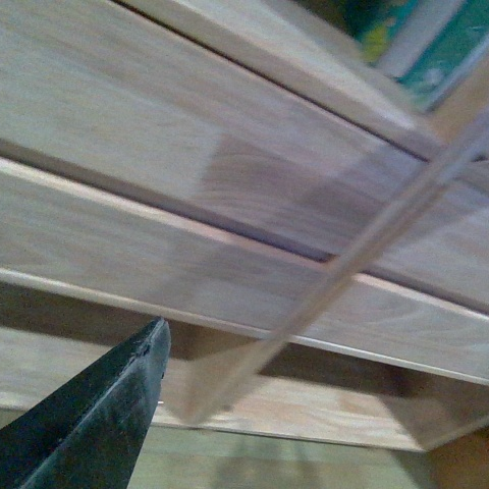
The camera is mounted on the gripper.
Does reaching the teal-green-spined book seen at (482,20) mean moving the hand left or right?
Right
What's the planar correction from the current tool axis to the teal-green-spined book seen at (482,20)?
14.6 centimeters to the right, then 6.7 centimeters up
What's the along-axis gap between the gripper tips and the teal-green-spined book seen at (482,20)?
30.1 centimeters
